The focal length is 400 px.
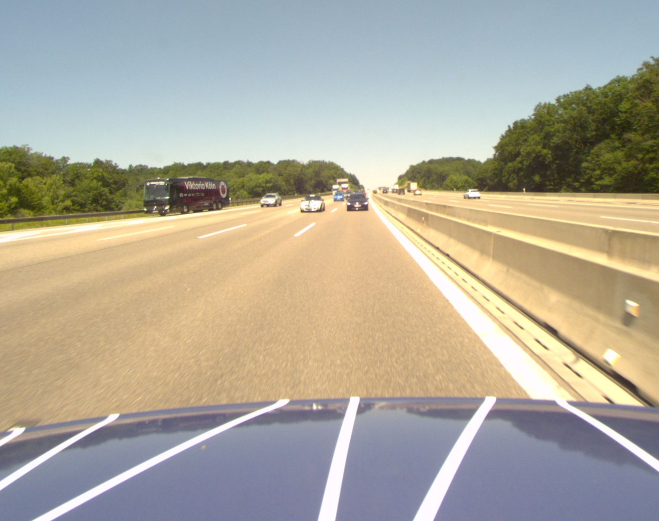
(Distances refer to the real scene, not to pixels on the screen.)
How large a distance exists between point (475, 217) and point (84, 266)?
11668mm

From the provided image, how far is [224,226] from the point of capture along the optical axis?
21.1 m

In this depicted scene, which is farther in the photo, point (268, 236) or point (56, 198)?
point (56, 198)

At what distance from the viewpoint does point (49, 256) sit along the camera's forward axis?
1238cm

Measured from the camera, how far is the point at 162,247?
13.7 meters

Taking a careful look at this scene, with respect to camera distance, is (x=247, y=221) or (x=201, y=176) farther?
(x=201, y=176)

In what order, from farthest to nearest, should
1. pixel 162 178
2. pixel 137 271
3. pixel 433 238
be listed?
pixel 162 178 > pixel 433 238 > pixel 137 271

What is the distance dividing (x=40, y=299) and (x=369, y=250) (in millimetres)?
7194

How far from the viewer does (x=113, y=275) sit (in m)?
9.13

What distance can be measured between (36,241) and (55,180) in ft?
227

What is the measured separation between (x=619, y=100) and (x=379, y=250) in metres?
87.8

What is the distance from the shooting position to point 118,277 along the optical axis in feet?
29.0

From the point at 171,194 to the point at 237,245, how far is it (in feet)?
85.9

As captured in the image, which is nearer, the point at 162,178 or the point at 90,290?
the point at 90,290

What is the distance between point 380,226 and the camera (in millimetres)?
17848

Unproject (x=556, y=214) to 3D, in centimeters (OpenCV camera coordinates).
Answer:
(1321, -269, 2234)

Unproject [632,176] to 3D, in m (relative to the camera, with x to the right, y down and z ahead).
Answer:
(47.04, -12.92, 57.91)

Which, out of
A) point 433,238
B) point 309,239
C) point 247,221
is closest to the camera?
point 433,238

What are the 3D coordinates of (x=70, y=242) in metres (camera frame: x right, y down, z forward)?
(-9.74, -0.81, 16.00)

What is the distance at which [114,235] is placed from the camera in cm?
1839

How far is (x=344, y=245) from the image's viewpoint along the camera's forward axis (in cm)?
1251

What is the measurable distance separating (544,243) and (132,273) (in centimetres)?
899

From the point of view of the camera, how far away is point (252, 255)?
11.2m
